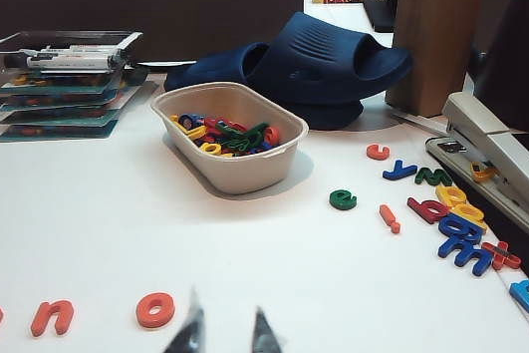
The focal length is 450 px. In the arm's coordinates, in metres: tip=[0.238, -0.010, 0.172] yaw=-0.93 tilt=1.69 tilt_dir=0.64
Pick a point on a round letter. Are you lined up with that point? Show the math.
Round letter: pixel (156, 310)
Spot straight below the gripper: below the image
Offset right in the image ≈ -0.074 m
Offset up in the image ≈ 0.155 m
Image right, in the arm's axes = (cos(yaw), sin(yaw)) = (cos(-0.93), sin(-0.93)) = (0.598, -0.802)
Image up, in the arm's axes = (-sin(yaw), cos(yaw)) = (0.802, 0.598)
Move = offset right * image right + offset up * image up = -0.074 * (0.598, -0.802) + 0.155 * (0.802, 0.598) = (0.080, 0.152) m
Goal = tip + move = (0.238, -0.010) + (0.080, 0.152) = (0.318, 0.142) m
Distance to move = sqrt(0.080^2 + 0.152^2) = 0.172 m
Lined up (within 0.02 m)? 0.172 >= 0.02, so no
